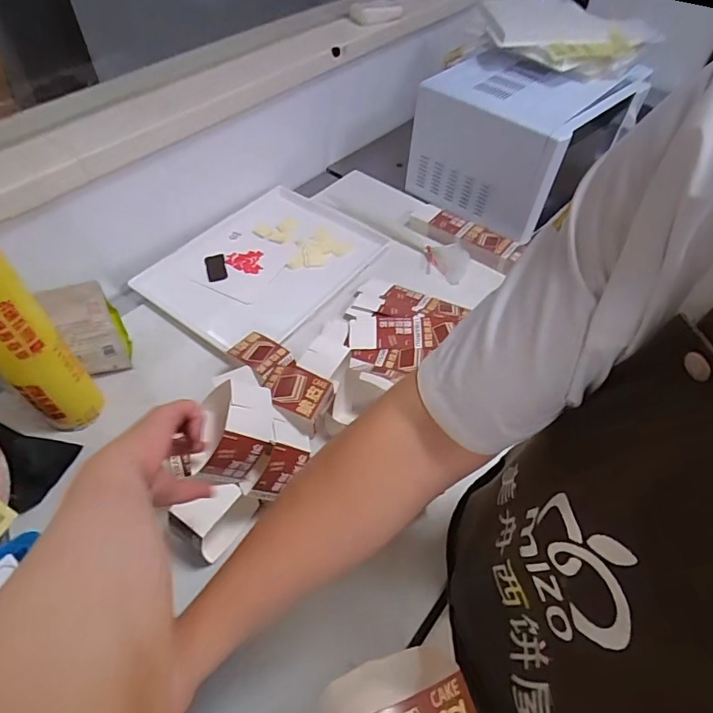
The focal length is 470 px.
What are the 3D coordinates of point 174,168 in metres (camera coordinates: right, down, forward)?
(-0.400, -0.414, 1.042)

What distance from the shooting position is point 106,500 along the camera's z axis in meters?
0.32

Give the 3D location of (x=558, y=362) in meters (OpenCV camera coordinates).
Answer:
(0.116, 0.003, 0.272)

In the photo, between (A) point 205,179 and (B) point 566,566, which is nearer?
(B) point 566,566

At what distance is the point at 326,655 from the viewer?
58.5cm

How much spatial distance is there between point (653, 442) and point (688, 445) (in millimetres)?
18

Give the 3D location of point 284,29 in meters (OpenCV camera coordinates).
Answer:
(-0.150, -0.683, 0.990)

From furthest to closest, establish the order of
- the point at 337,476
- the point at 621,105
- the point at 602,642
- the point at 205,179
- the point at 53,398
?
the point at 205,179, the point at 621,105, the point at 53,398, the point at 337,476, the point at 602,642

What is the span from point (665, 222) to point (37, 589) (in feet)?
1.16

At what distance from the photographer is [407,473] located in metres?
0.34

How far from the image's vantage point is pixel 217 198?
1254 millimetres

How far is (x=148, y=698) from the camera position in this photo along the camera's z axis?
0.667ft

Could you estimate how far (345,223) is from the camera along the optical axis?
1.05 m

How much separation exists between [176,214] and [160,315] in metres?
0.48

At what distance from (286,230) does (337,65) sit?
1.222 ft

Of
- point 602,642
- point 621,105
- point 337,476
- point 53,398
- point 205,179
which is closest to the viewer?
point 602,642

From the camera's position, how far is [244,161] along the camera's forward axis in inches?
45.20

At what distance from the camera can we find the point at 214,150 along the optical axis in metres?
1.03

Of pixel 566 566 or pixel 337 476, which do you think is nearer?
pixel 566 566

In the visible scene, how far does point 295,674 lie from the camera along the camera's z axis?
56.6cm

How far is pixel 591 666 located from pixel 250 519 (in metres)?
0.48

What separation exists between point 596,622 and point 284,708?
1.399 feet
